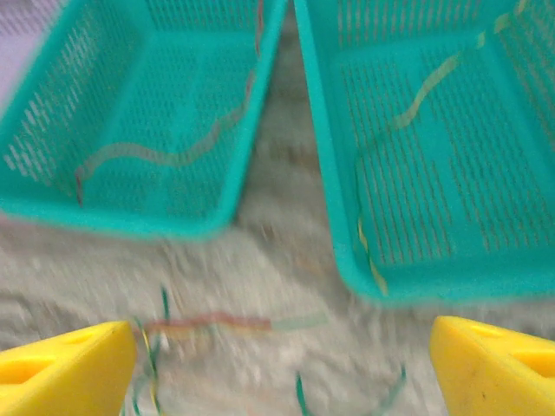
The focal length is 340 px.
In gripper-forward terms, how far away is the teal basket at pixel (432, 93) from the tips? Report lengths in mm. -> approx. 343 millimeters
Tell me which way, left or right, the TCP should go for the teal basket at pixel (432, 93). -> right
